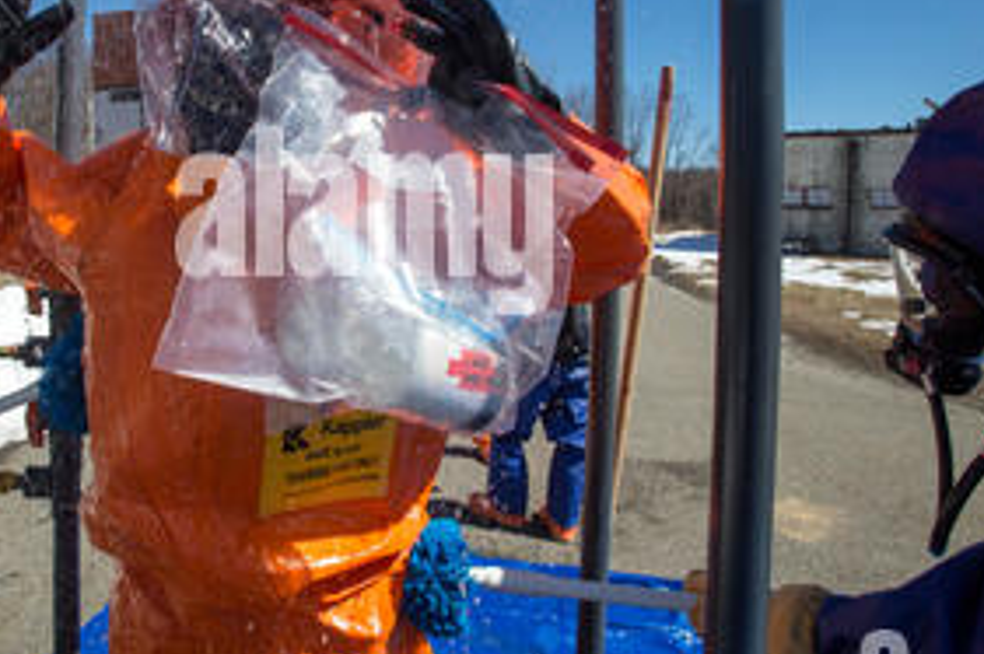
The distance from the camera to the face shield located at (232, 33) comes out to 41 in.
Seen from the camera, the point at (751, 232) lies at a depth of 25 in.
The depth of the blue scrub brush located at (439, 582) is 44 in.
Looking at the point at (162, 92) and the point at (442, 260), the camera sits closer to the point at (442, 260).
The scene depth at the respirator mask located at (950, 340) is 41 in.
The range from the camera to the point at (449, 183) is 35 in.
